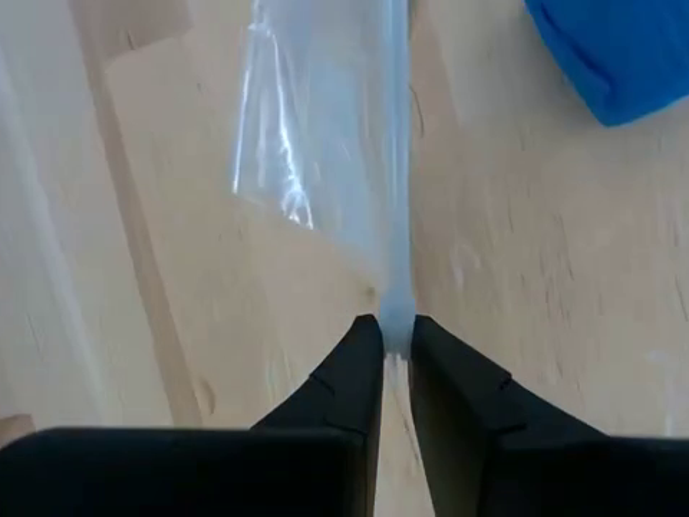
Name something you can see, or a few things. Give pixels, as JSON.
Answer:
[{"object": "clear bag", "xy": [395, 308]}]

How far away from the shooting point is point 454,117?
16.2cm

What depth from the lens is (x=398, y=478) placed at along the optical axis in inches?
7.18

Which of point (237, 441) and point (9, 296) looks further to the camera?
point (9, 296)

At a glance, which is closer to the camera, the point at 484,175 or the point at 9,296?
the point at 484,175

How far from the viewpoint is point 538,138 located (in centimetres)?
15.8

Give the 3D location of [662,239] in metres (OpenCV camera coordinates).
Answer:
(0.106, -0.006, 0.156)

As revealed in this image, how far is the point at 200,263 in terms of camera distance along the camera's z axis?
186 mm

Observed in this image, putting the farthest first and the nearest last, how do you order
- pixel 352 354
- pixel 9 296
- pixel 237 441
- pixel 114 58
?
pixel 9 296
pixel 114 58
pixel 352 354
pixel 237 441

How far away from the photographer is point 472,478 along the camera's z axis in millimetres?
61

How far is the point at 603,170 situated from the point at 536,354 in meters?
0.067

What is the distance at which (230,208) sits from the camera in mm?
179

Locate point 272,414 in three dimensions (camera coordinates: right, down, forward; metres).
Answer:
(-0.010, 0.022, 0.064)

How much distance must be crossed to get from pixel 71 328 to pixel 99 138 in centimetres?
8.3

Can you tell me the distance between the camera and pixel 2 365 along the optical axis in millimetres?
210

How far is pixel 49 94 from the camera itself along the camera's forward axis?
18.9cm

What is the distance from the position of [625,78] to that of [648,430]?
0.397ft
